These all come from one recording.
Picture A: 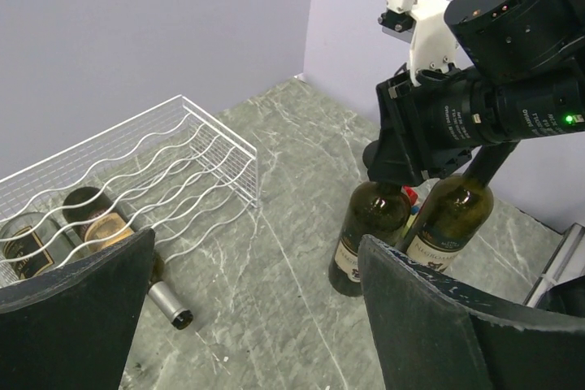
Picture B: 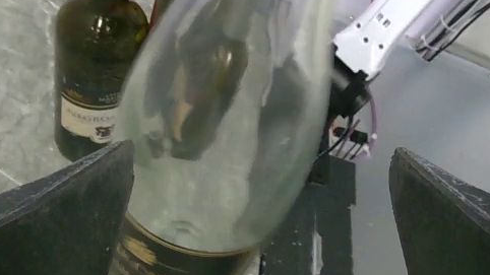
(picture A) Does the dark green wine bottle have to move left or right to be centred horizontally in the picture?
Left.
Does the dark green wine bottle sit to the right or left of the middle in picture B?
Left.
